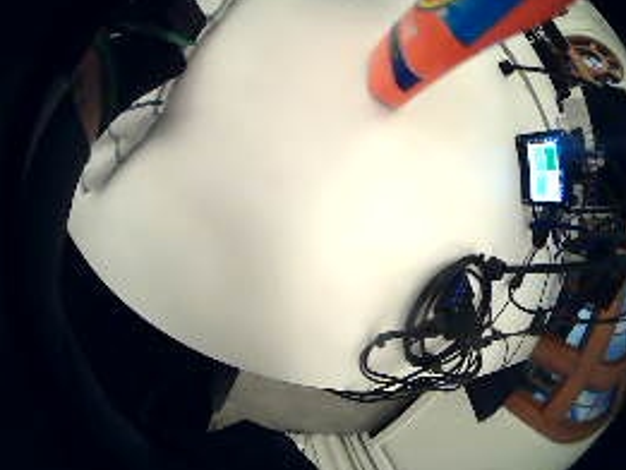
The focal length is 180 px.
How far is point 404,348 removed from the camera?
7.32 inches

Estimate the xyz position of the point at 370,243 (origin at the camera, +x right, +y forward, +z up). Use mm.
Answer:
(53, 165, -8)

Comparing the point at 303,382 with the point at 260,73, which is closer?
the point at 260,73

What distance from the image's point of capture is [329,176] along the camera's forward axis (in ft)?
0.49

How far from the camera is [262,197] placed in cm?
14.4

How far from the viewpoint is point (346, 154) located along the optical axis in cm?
15.0

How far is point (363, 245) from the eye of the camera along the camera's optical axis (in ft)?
0.54

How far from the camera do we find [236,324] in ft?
0.51

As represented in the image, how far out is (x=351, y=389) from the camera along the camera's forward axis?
0.631 feet

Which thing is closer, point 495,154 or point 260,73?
point 260,73

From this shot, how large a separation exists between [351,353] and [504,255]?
30.5 cm

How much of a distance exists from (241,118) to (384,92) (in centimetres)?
12.4

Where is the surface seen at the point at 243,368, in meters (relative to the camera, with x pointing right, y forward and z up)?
(-0.077, 0.164, -0.137)

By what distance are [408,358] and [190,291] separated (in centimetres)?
24.8

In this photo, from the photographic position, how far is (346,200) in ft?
0.51

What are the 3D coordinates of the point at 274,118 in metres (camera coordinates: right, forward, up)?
(-0.035, 0.136, 0.094)

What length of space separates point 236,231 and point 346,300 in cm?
11.6

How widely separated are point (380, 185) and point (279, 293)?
0.13m

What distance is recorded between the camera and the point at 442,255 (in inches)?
7.17

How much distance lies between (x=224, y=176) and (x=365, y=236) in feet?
0.42

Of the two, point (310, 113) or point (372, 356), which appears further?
point (372, 356)
